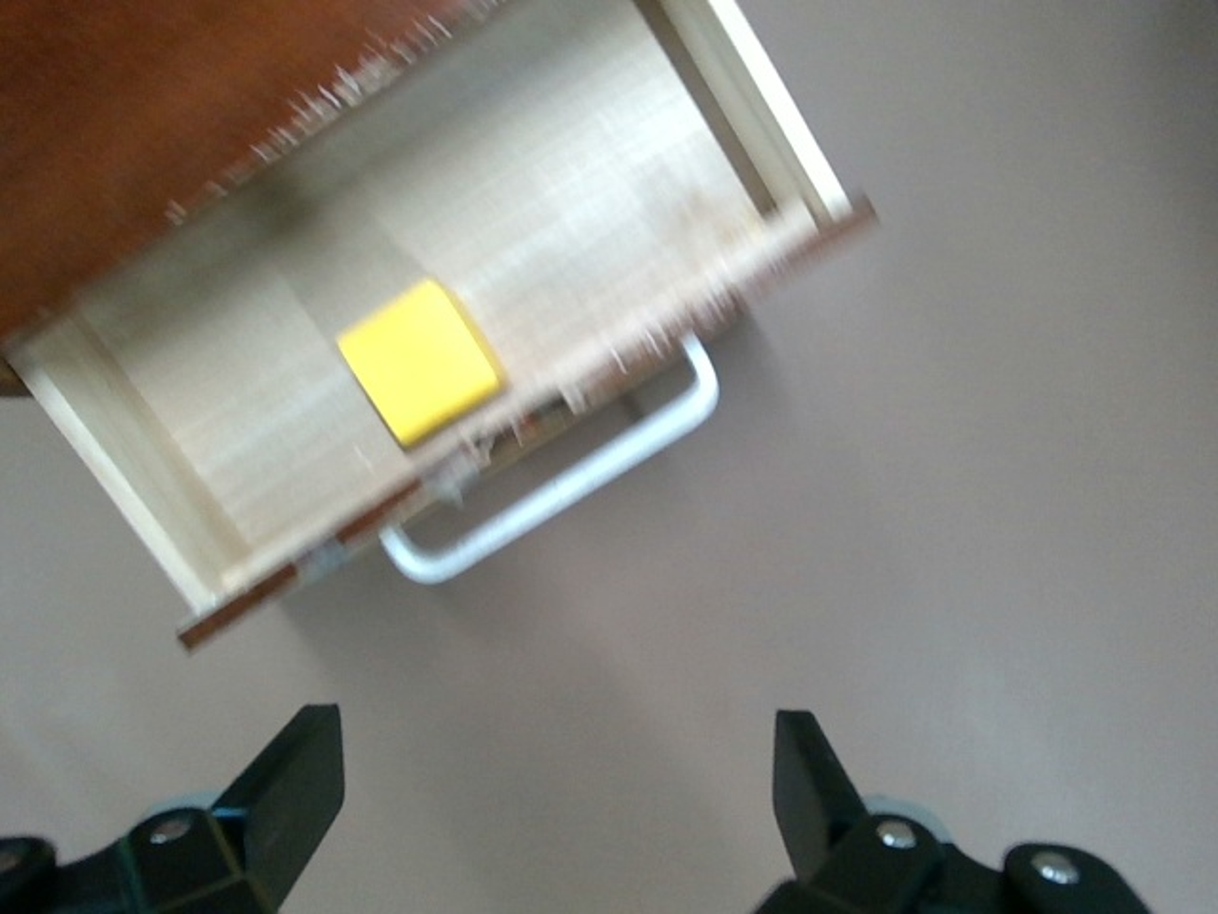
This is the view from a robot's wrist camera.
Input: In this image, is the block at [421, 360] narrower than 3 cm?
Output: No
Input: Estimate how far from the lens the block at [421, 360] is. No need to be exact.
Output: 12 in
